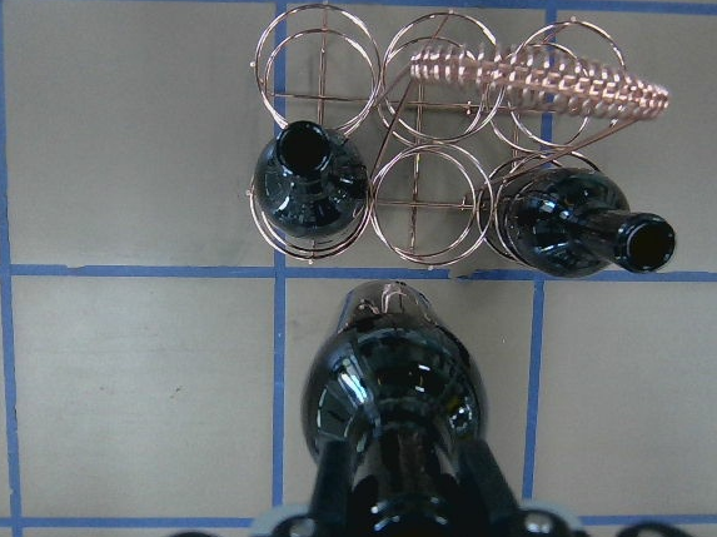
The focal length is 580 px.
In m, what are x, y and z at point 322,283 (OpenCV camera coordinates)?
(-0.033, 0.014, 0.525)

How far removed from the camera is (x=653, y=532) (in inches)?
4.15

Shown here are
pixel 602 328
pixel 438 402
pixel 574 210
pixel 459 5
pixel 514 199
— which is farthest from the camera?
pixel 602 328

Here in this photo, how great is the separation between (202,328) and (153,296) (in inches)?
2.06

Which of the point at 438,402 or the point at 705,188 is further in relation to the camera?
the point at 705,188

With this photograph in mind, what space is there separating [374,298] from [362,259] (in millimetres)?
172

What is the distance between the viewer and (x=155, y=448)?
1.774 feet

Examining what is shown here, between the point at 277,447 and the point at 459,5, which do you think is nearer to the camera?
the point at 459,5

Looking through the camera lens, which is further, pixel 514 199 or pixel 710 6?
pixel 710 6

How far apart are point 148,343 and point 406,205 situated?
265 millimetres

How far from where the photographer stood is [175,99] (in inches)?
19.79

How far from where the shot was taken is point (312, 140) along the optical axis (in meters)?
0.26

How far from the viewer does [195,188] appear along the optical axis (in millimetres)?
513

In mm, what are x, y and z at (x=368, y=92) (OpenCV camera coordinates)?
(9, -154, 504)

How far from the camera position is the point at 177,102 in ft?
1.65

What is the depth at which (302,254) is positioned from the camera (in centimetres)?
51.5

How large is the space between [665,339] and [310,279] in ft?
1.10

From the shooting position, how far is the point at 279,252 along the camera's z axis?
0.52m

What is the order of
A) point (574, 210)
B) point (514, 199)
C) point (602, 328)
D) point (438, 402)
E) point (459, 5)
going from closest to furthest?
point (438, 402)
point (574, 210)
point (514, 199)
point (459, 5)
point (602, 328)

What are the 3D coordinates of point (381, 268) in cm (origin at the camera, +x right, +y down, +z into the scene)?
(2.0, 0.0, 52.4)

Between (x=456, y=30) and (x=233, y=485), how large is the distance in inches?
18.09

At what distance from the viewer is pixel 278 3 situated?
1.619 ft

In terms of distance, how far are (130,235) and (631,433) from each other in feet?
1.64
